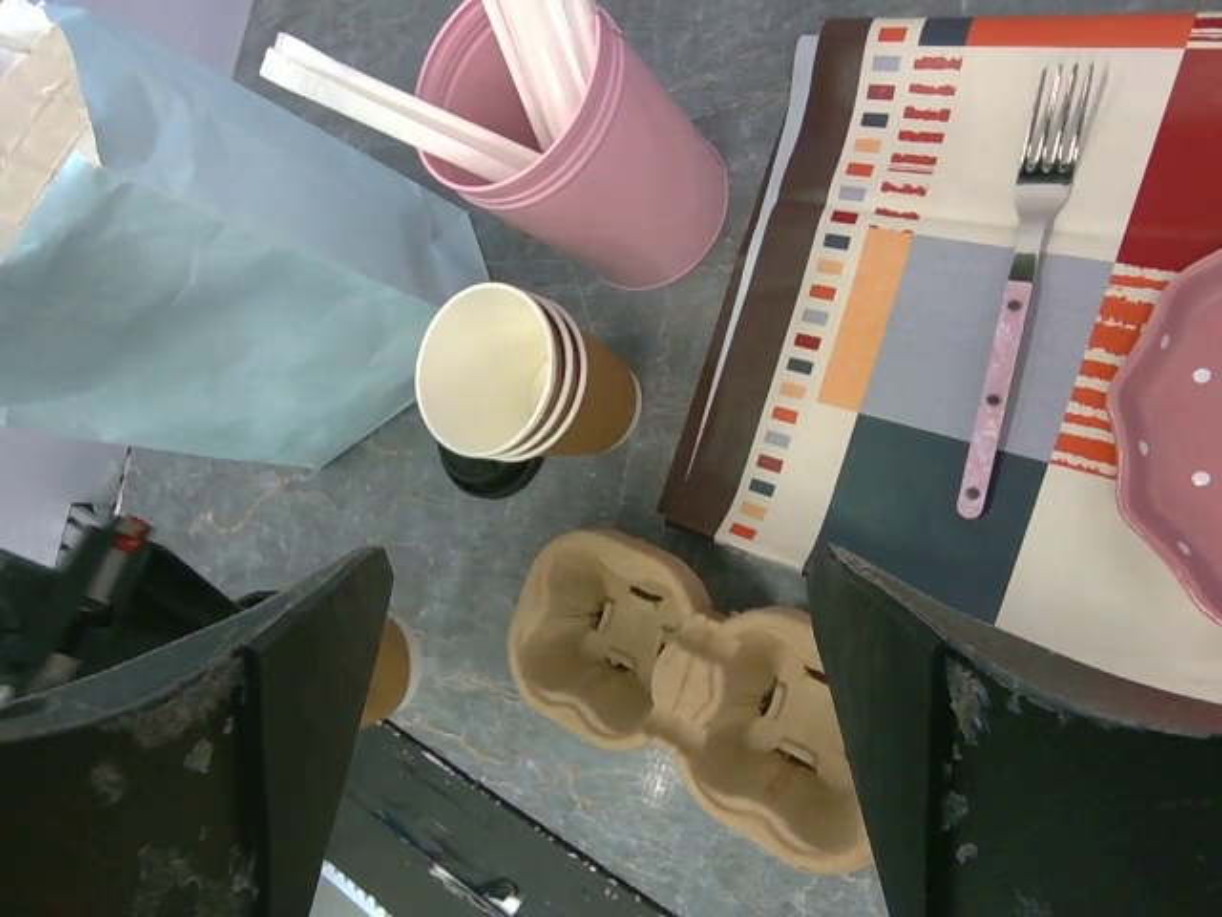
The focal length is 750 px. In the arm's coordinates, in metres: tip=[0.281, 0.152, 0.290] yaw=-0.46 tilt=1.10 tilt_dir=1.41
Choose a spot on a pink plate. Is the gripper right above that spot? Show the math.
Pink plate: pixel (1165, 400)
Spot straight below the gripper: (864, 570)
Offset right in the image ~ 0.134 m
Offset up in the image ~ 0.073 m
Image right, in the arm's axes = (cos(yaw), sin(yaw)) = (cos(-0.46), sin(-0.46)) = (0.896, -0.444)
Image up, in the arm's axes = (-sin(yaw), cos(yaw)) = (0.444, 0.896)
Move = offset right * image right + offset up * image up = 0.134 * (0.896, -0.444) + 0.073 * (0.444, 0.896) = (0.152, 0.006) m
New position = tip + move = (0.281, 0.152) + (0.152, 0.006) = (0.433, 0.158) m
Distance to move = sqrt(0.152**2 + 0.006**2) = 0.152 m
Lined up (within 0.02 m)? 0.152 >= 0.02, so no
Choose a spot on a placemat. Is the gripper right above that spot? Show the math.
Placemat: pixel (833, 409)
Spot straight below the gripper: (864, 570)
Offset right in the image ~ -0.011 m
Offset up in the image ~ 0.086 m
Image right, in the arm's axes = (cos(yaw), sin(yaw)) = (cos(-0.46), sin(-0.46)) = (0.896, -0.444)
Image up, in the arm's axes = (-sin(yaw), cos(yaw)) = (0.444, 0.896)
Move = offset right * image right + offset up * image up = -0.011 * (0.896, -0.444) + 0.086 * (0.444, 0.896) = (0.028, 0.082) m
New position = tip + move = (0.281, 0.152) + (0.028, 0.082) = (0.309, 0.234) m
Distance to move = sqrt(0.028**2 + 0.082**2) = 0.087 m
Lined up (within 0.02 m)? 0.087 >= 0.02, so no
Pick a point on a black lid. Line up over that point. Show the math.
Black lid: pixel (485, 478)
Spot straight below the gripper: (864, 570)
Offset right in the image ~ -0.238 m
Offset up in the image ~ 0.063 m
Image right, in the arm's axes = (cos(yaw), sin(yaw)) = (cos(-0.46), sin(-0.46)) = (0.896, -0.444)
Image up, in the arm's axes = (-sin(yaw), cos(yaw)) = (0.444, 0.896)
Move = offset right * image right + offset up * image up = -0.238 * (0.896, -0.444) + 0.063 * (0.444, 0.896) = (-0.185, 0.162) m
New position = tip + move = (0.281, 0.152) + (-0.185, 0.162) = (0.096, 0.314) m
Distance to move = sqrt((-0.185)**2 + 0.162**2) = 0.246 m
Lined up before moving (within 0.02 m)? 0.246 >= 0.02, so no
